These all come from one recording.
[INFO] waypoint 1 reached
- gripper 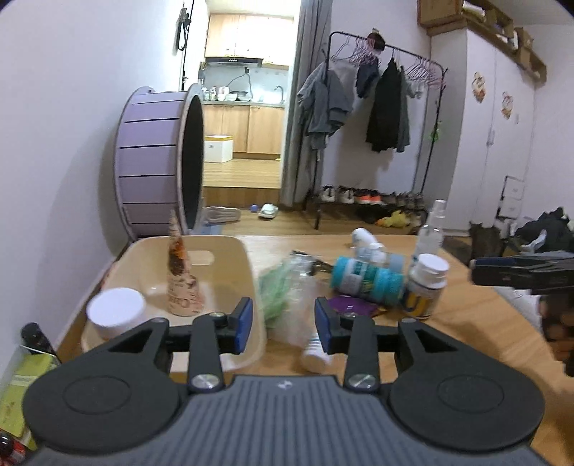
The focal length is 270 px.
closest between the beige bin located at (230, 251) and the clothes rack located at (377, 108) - the beige bin
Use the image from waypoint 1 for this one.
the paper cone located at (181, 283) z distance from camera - 27 cm
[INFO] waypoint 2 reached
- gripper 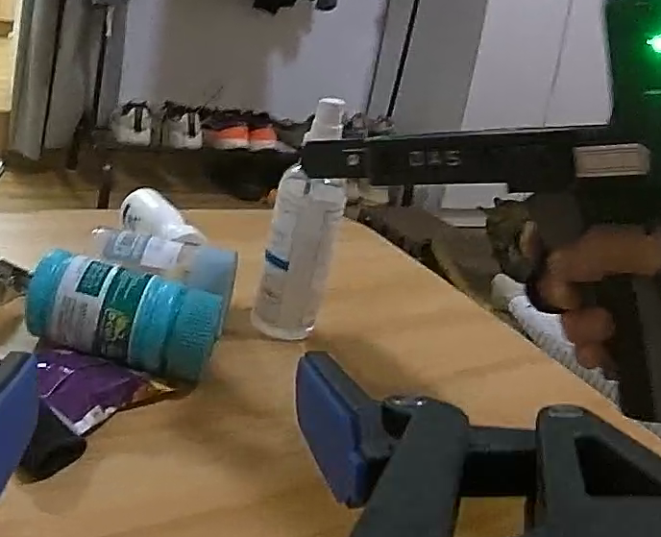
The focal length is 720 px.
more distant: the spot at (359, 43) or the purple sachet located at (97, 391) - the spot at (359, 43)
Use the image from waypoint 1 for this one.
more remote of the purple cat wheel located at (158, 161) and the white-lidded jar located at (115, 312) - the purple cat wheel
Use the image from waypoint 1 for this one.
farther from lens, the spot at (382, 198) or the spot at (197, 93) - the spot at (382, 198)
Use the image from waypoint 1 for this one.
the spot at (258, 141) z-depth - 334 cm
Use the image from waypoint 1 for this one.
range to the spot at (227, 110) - 315 cm
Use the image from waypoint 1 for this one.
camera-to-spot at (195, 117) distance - 139 cm
